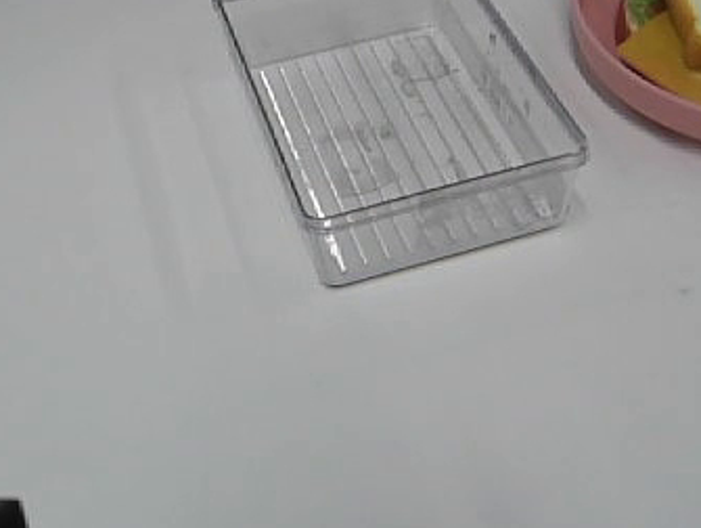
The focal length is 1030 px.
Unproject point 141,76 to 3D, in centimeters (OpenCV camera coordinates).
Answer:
(-11.7, -10.5, 58.7)

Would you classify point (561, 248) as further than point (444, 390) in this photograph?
Yes

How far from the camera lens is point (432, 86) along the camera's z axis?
1.860 ft

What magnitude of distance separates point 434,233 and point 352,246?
0.04m

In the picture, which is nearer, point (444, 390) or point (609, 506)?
point (609, 506)

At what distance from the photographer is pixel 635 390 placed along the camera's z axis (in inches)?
16.77

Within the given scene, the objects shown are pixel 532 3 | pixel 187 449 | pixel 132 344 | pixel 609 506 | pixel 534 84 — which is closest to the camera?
pixel 609 506

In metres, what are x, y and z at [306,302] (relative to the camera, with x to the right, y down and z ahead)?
(-0.020, 0.018, 0.468)

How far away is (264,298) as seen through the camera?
471 millimetres

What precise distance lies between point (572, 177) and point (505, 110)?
89 mm

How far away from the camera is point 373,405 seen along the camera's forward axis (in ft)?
1.40

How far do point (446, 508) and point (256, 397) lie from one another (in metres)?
0.10

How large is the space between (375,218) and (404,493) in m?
0.12

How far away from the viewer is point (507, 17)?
0.61m

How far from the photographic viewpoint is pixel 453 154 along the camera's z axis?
52.9 centimetres

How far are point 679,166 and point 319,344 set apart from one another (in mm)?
207

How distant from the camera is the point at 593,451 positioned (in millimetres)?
407

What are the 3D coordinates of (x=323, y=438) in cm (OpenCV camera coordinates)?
(-1.1, 7.1, 41.8)

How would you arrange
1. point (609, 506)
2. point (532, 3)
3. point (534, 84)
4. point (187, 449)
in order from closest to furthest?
1. point (609, 506)
2. point (187, 449)
3. point (534, 84)
4. point (532, 3)

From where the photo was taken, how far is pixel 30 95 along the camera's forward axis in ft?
1.90

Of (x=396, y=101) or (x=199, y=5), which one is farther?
(x=199, y=5)

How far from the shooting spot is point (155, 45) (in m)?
0.61

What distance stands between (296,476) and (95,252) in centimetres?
16.1
